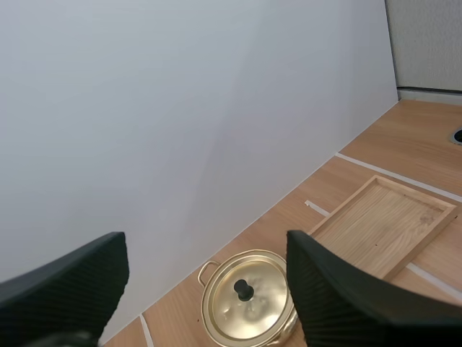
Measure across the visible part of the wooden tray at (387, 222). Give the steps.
Real size ≈ 16.5 cm
Edges: (355, 192), (416, 254)
Apparent size = sqrt((416 - 355)^2 + (254 - 192)^2) = 87 px
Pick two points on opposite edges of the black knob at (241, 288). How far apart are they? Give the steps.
Real size ≈ 3.5 cm
Edges: (235, 282), (251, 298)
Apparent size = sqrt((251 - 235)^2 + (298 - 282)^2) = 23 px
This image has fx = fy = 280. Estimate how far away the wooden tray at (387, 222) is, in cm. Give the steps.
Depth = focal length * real size / apparent size = 280 * 16.5 / 87 = 53.1 cm
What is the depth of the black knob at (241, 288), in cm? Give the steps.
Depth = focal length * real size / apparent size = 280 * 3.5 / 23 = 42.6 cm
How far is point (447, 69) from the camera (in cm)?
65.1
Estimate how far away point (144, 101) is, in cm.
47.1
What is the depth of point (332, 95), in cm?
67.1
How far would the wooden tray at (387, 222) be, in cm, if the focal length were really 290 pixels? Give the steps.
Depth = focal length * real size / apparent size = 290 * 16.5 / 87 = 55.0 cm
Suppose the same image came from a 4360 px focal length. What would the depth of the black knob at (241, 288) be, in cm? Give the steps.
Depth = focal length * real size / apparent size = 4360 * 3.5 / 23 = 663.5 cm
